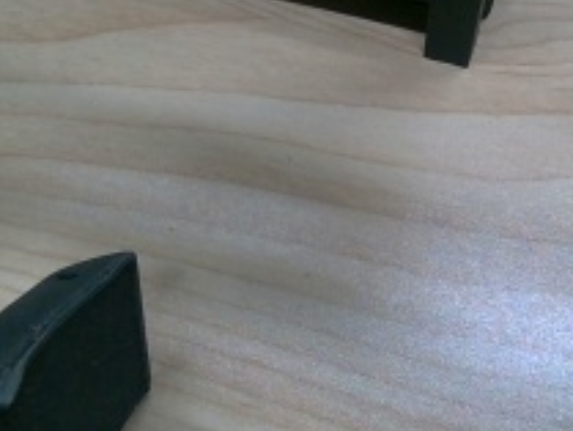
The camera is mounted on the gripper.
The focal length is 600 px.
Q1. Where along the depth axis is pixel [376, 253], counting from the camera in centimeters? Answer in JSON.
A1. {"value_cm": 14.9}

Q2. Where along the depth axis is pixel [6, 363], counting from the camera in centimeters? Answer in JSON.
A2. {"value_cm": 7.0}

Q3. Where along the depth axis is pixel [75, 317], counting from the camera in centimeters? Answer in JSON.
A3. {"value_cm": 8.0}

Q4. Where along the depth axis is pixel [335, 404], counting from the camera in centimeters? Answer in JSON.
A4. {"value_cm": 13.6}

Q5. Where along the depth axis is pixel [461, 382], counting from the camera in centimeters? Answer in JSON.
A5. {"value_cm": 13.3}

